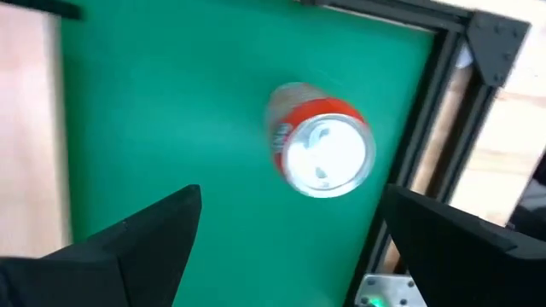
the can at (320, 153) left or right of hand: right
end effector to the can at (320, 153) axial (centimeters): 6.1
